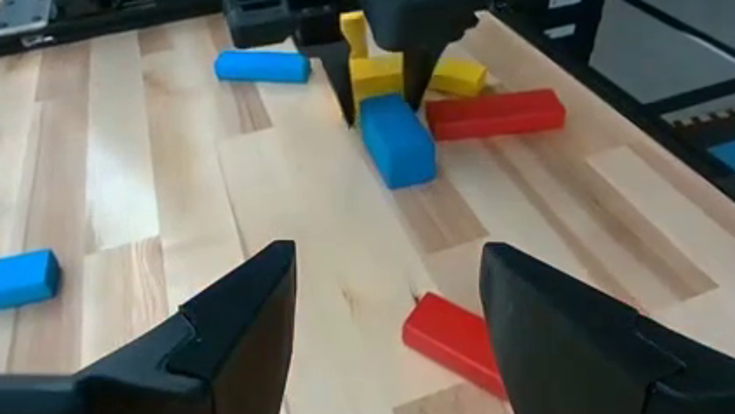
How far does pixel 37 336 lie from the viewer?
0.919ft

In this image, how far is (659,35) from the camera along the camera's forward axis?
2123 millimetres

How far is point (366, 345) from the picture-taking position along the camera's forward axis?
273 millimetres

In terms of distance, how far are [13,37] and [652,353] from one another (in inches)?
22.99

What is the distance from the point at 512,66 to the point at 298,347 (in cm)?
29.3

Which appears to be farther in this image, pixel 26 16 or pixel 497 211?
pixel 26 16

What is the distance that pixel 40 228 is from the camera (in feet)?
1.10

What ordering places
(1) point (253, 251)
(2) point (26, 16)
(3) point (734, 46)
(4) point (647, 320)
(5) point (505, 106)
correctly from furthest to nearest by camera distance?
1. (3) point (734, 46)
2. (2) point (26, 16)
3. (5) point (505, 106)
4. (1) point (253, 251)
5. (4) point (647, 320)

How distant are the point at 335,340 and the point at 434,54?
0.18 metres

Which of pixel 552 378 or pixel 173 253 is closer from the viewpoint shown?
pixel 552 378

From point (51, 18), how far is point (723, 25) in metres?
2.40

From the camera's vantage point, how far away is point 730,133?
1.67 metres

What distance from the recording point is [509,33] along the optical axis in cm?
48.9

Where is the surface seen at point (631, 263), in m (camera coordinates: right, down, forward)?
(0.137, 0.029, 0.303)

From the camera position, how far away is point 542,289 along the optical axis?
84 mm

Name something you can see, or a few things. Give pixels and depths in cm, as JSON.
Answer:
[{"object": "red block", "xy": [450, 340], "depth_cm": 25.7}]

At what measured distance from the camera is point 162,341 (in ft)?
0.22

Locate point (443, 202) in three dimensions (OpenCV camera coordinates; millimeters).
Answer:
(45, -3, 341)
